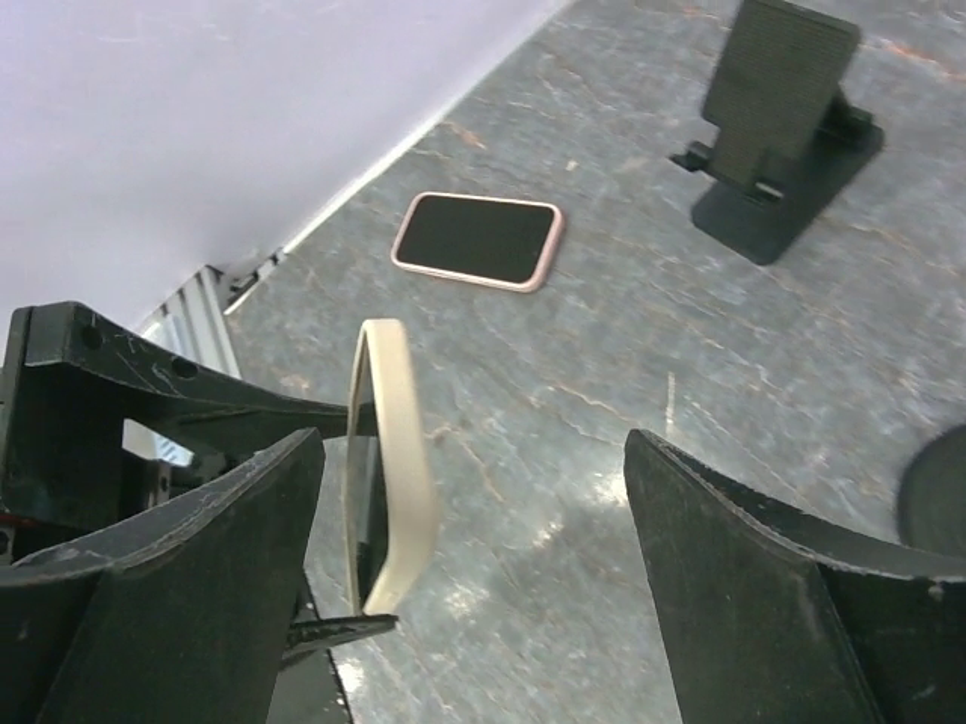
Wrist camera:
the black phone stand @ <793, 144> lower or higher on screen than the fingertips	higher
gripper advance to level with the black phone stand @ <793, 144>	0.213 meters
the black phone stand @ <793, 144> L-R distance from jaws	0.172 meters right
